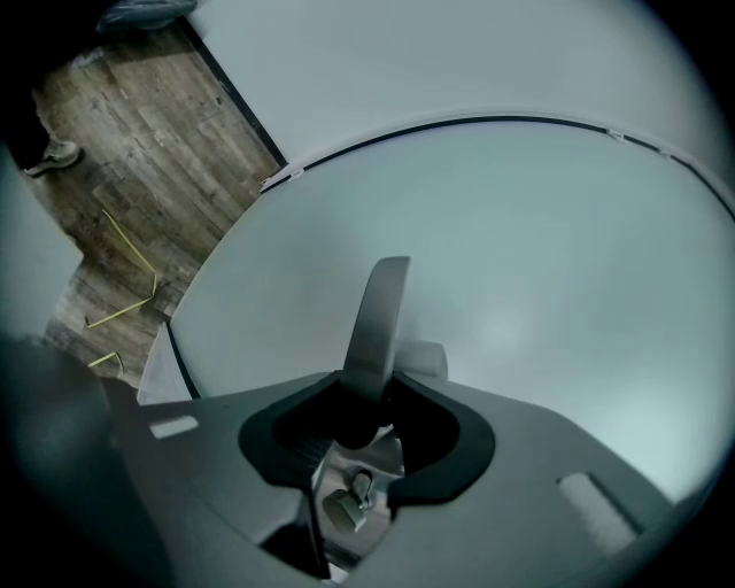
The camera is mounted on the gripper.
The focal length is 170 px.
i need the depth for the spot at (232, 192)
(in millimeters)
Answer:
approximately 653 millimeters
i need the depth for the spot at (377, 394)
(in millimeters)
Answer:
approximately 81 millimeters
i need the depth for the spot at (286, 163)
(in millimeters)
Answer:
approximately 813 millimeters
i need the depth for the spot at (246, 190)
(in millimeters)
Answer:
approximately 710 millimeters
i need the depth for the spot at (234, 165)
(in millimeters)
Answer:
approximately 621 millimeters
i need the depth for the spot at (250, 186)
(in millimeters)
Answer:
approximately 726 millimeters
